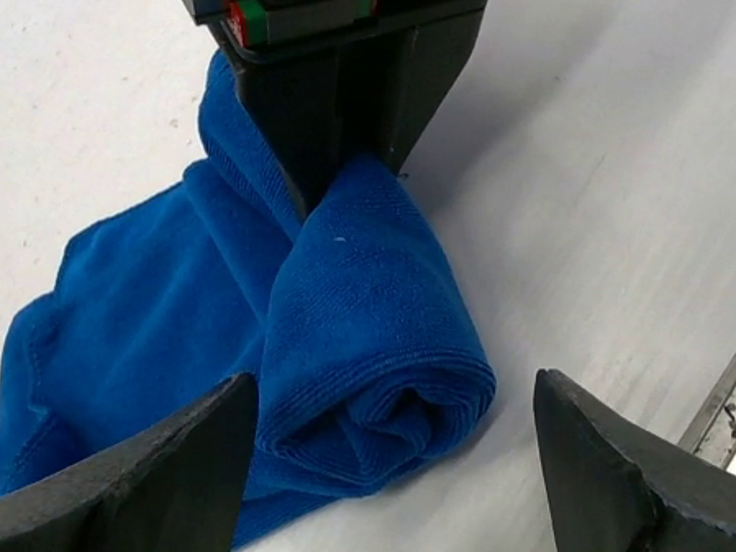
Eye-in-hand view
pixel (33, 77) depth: 0.419 m.
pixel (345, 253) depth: 0.168 m.
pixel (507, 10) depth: 0.245 m.
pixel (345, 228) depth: 0.171 m.
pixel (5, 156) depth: 0.394 m.
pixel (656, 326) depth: 0.169 m.
